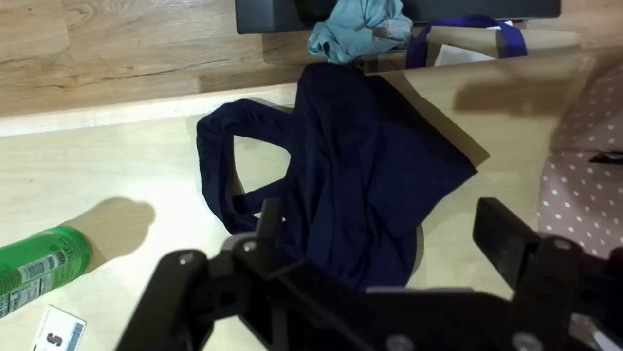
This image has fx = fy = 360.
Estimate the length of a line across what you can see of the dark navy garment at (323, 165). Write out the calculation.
Physical span ~ 24.8 cm
Edges: (224, 103), (418, 226)
Apparent span = sqrt((418 - 224)**2 + (226 - 103)**2) = 230 px
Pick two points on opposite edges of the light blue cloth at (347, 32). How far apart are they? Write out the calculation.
Physical span ~ 19.5 cm
Edges: (312, 32), (411, 32)
Apparent span = 411 - 312 = 99 px
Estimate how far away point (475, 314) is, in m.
0.088
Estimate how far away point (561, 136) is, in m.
0.363
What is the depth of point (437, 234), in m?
0.405
